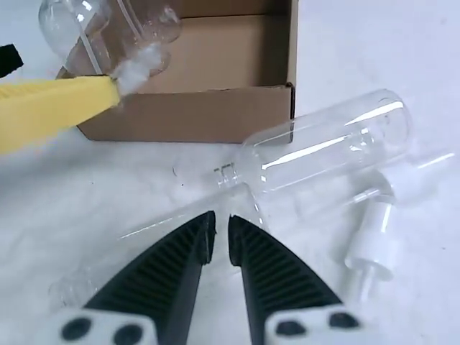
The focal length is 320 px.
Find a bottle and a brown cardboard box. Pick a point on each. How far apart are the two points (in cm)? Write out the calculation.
Bottle: pixel (361, 132), depth ≈ 22.6 cm
Brown cardboard box: pixel (240, 55), depth ≈ 27.8 cm
Difference in the image plane ≈ 11.1 cm
Depth difference = 27.8 − 22.6 = 5.2 cm
Distance = √(difference in the image plane² + depth difference²) = √(11.1² + 5.2²) = 12.3 cm
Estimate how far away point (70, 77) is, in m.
0.214
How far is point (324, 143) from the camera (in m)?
0.224
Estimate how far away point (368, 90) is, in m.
0.247
